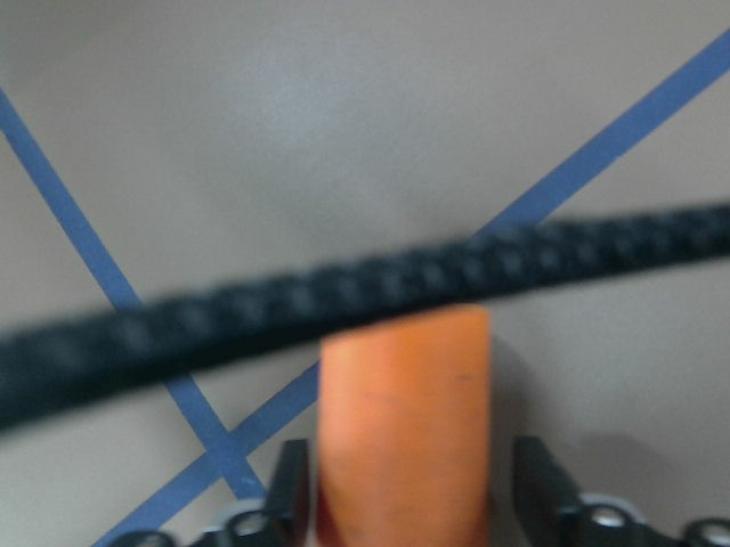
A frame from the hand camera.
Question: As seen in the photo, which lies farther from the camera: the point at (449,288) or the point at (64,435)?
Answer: The point at (64,435).

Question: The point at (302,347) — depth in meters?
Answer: ~0.184 m.

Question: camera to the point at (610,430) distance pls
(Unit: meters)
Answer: ~0.163 m.

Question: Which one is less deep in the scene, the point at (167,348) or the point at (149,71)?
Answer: The point at (167,348).

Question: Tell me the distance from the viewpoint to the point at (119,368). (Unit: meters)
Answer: ~0.144 m.

